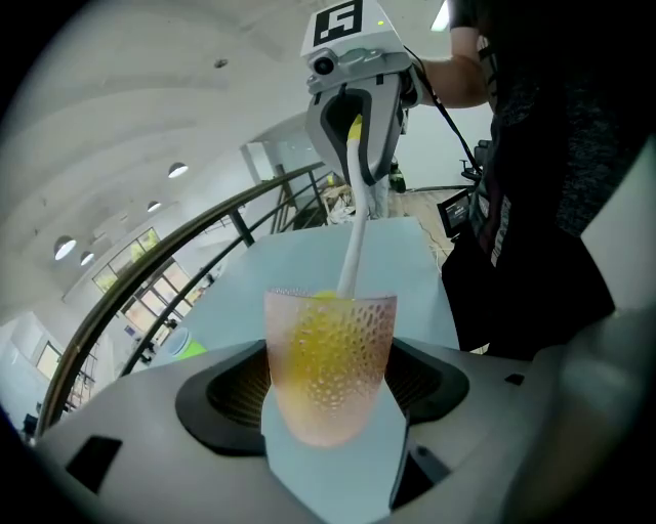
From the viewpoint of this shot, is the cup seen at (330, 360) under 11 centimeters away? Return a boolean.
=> true
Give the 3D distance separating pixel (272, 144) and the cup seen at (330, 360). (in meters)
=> 5.752 meters
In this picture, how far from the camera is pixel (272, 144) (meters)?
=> 4.041 meters
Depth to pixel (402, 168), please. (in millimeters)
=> 2970 millimeters
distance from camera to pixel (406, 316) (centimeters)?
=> 27.7 centimeters
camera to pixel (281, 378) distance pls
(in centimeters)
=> 6.3 centimeters
